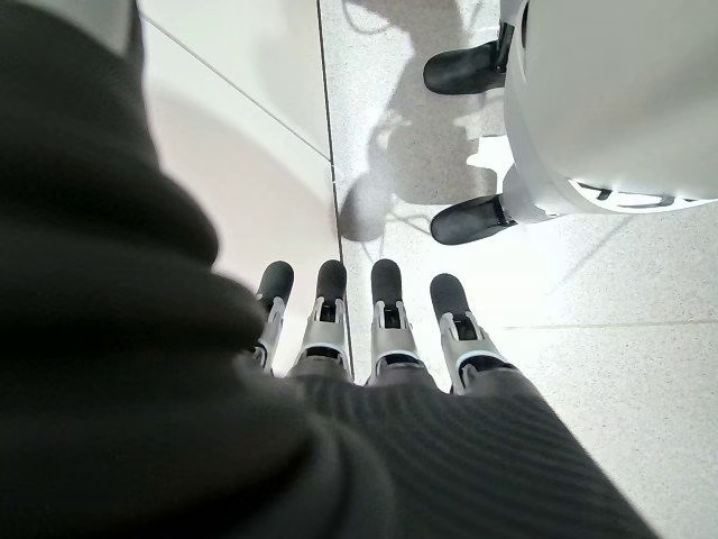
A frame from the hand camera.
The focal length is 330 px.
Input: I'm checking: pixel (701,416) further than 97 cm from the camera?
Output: no
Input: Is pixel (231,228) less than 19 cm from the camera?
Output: no
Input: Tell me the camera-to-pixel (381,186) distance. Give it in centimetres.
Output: 55.8 cm
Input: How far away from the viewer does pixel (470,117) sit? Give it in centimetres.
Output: 51.3 cm
